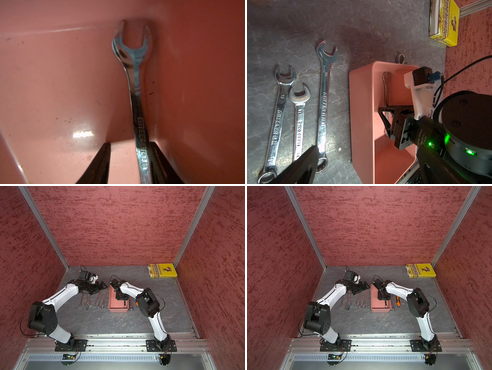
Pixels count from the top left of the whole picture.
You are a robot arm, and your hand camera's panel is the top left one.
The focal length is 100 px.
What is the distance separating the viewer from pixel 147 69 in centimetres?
8.1

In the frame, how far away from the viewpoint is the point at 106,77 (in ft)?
0.27

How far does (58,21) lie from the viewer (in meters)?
0.07

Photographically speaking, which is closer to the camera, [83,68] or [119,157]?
[83,68]

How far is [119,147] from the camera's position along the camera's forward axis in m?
0.10

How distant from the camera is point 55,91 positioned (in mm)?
86

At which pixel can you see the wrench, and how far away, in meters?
[137, 111], 0.086 meters

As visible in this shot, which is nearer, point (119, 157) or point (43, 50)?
point (43, 50)

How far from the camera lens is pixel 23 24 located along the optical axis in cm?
7.2

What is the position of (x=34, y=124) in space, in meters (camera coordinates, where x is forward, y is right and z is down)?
(0.096, -0.077, 0.027)

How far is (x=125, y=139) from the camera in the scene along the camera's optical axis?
0.10 m

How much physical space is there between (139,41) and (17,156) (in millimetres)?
151

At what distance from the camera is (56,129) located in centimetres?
9.7

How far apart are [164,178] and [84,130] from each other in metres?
0.07

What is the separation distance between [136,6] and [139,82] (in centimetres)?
4.8

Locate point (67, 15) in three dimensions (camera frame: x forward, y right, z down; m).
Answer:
(0.068, -0.036, -0.046)

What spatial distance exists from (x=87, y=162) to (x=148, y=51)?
11.2cm
